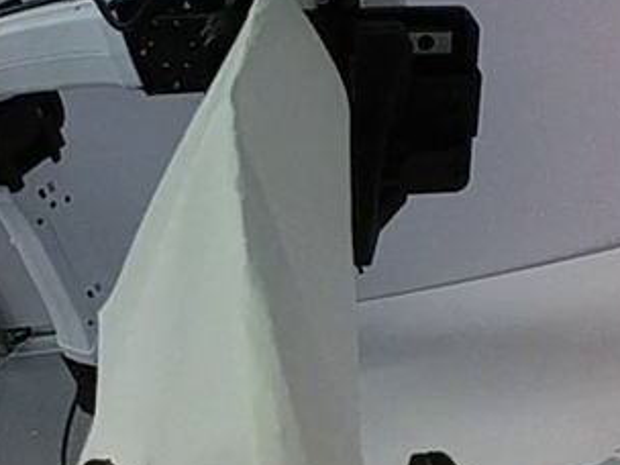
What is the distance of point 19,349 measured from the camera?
0.909m

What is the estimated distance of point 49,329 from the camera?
0.918 m

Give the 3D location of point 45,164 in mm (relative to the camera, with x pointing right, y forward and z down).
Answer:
(-213, 537, -52)

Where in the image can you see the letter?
[247,319]

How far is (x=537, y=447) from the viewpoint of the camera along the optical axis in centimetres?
62.1

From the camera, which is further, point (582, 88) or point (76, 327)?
point (582, 88)

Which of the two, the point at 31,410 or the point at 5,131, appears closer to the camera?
the point at 5,131

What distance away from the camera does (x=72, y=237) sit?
57.6 cm

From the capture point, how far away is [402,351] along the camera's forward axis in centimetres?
77.5

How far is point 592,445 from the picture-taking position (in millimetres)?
602

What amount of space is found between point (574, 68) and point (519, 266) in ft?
0.840

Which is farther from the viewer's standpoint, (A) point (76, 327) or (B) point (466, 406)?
(B) point (466, 406)

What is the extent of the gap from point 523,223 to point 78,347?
51.1cm

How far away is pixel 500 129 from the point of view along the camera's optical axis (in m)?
0.739

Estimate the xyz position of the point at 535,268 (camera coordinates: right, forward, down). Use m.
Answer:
(0.277, 0.837, 0.048)

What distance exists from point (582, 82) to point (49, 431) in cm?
71.8

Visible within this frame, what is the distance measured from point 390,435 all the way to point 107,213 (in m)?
0.415

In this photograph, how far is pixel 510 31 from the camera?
0.678 m
